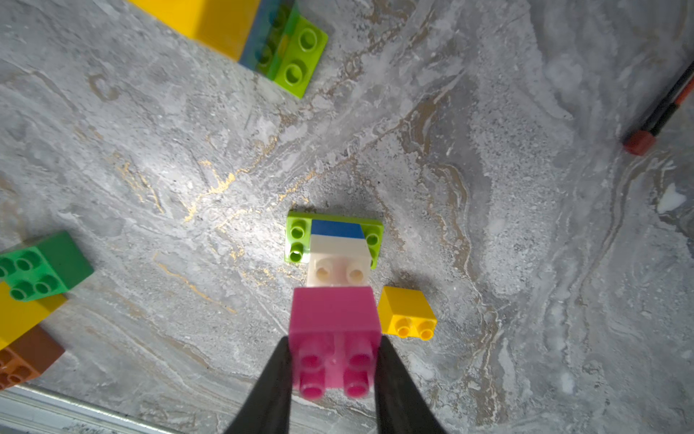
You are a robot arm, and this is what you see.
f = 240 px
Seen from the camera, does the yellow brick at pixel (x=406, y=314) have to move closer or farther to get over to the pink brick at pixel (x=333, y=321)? Closer.
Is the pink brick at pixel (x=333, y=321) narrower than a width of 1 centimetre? No.
